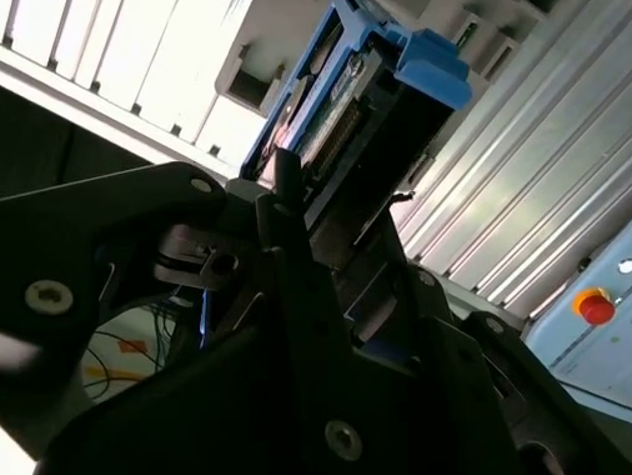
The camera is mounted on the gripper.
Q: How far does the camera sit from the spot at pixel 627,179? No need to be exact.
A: about 48 cm
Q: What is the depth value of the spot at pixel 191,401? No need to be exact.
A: about 7 cm
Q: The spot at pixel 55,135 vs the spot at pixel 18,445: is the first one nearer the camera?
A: no
